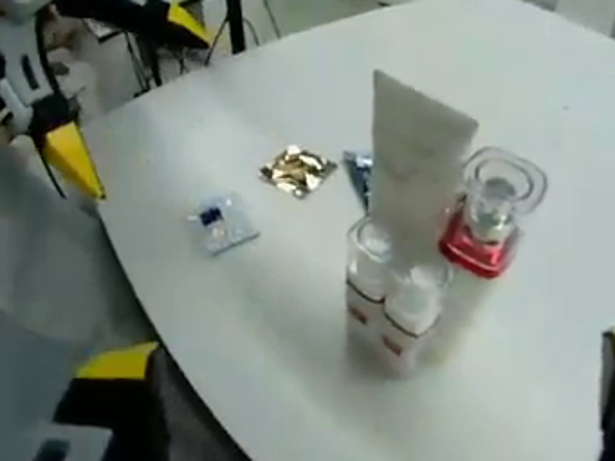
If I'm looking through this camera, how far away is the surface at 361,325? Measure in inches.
9.5in

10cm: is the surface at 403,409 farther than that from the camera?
yep

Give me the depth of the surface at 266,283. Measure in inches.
12.5in

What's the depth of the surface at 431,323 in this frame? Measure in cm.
19.8cm

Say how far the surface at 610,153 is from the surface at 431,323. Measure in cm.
41.2cm

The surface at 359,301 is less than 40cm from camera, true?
yep

